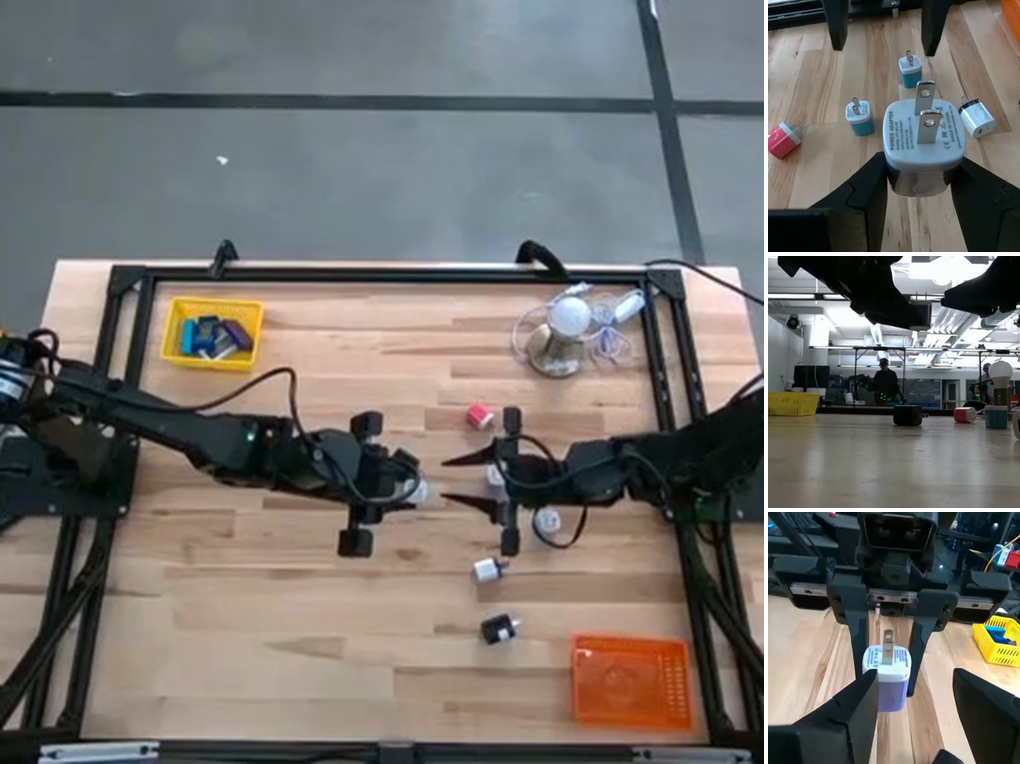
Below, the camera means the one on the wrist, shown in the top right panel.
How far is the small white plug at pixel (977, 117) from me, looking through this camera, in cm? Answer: ~25 cm.
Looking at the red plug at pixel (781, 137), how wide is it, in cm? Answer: ~3 cm.
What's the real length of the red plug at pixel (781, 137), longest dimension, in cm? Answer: ~5 cm.
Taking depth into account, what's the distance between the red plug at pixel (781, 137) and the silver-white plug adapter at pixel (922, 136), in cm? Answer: ~25 cm.
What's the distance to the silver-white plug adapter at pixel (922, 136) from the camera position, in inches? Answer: ~3 in.
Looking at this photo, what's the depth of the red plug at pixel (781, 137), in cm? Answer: ~27 cm.
